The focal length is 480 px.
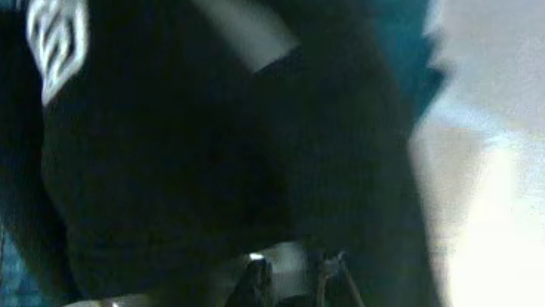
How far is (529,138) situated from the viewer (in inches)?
10.31

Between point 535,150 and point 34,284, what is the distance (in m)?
0.253

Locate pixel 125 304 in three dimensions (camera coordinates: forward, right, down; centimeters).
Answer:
(11.3, -3.3, 3.4)

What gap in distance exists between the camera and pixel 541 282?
28.0 cm

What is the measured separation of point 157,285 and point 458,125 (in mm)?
200

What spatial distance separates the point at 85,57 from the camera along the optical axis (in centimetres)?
11.8

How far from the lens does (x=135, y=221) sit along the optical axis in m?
0.114

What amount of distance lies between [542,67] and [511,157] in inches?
2.03

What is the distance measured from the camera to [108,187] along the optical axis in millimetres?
114

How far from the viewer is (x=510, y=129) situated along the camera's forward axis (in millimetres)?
261

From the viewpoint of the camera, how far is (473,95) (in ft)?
0.843

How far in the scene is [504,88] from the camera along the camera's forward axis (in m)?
0.256

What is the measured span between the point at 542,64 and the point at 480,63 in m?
0.034

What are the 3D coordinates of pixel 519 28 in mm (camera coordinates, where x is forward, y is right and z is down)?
(249, 131, -66)

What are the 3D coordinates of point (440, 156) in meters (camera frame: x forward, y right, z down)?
(0.264, 0.092, 0.001)

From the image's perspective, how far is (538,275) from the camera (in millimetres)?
279
